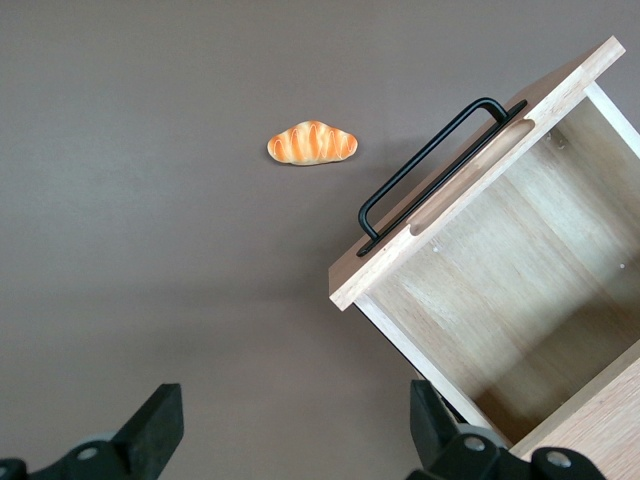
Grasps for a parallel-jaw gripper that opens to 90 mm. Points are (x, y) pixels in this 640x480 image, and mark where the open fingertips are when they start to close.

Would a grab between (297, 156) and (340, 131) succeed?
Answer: No

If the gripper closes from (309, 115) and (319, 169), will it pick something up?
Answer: Yes

